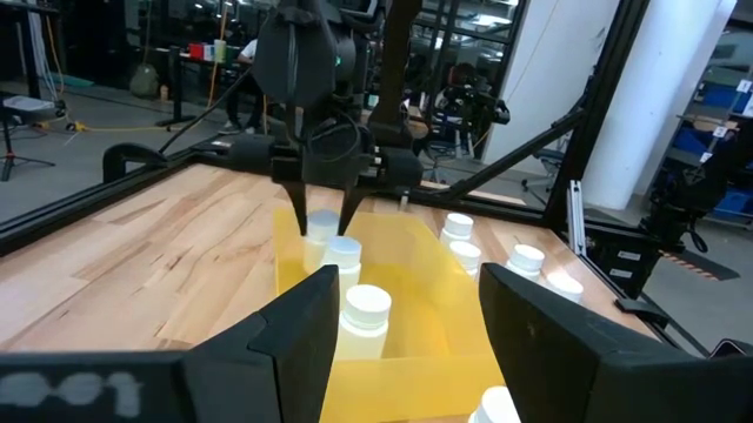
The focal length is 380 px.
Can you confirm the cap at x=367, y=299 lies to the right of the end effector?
No
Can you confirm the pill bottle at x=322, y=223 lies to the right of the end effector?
No
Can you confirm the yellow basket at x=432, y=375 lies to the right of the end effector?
Yes
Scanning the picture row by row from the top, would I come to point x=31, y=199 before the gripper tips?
Yes.
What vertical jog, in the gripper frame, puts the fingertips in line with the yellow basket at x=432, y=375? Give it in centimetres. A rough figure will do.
Go 14 cm down.
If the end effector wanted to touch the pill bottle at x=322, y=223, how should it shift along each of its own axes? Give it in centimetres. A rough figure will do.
Go 7 cm left, 10 cm down and 30 cm forward.
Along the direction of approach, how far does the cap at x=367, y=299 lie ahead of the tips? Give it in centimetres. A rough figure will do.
Something like 16 cm.
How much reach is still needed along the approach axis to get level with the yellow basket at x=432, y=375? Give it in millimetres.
Estimated 113 mm.
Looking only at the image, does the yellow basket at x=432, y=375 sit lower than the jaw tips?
Yes.
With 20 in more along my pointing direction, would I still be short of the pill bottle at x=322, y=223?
No
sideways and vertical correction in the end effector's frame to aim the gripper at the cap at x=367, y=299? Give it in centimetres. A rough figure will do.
The alignment correction needed for the cap at x=367, y=299 in gripper coordinates is 2 cm left and 10 cm down.
